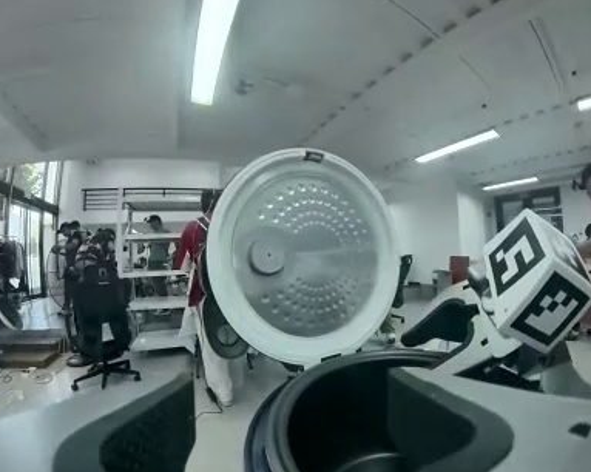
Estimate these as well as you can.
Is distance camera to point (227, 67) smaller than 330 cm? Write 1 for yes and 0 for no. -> 1
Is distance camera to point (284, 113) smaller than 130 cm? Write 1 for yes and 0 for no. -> 0
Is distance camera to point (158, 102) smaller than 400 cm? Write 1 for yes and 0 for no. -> 1
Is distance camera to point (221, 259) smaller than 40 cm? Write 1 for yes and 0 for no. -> 1
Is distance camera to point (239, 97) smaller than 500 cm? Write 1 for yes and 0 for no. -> 1
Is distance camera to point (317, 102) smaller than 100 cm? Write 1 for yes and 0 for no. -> 0
